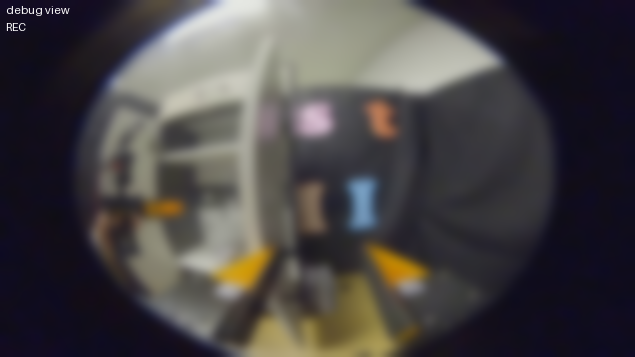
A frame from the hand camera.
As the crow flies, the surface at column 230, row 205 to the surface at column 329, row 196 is 49.2 cm.
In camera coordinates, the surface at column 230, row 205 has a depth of 62.1 cm.
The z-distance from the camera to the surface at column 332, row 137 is 81.3 cm.
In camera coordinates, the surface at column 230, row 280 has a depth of 7.7 cm.
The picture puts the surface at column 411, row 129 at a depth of 76.4 cm.
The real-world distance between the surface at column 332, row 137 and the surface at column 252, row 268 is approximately 80.3 cm.
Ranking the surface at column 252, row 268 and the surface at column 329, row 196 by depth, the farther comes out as the surface at column 329, row 196.
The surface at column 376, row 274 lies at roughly 9.4 cm from the camera.
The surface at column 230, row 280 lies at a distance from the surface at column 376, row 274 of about 10.5 cm.
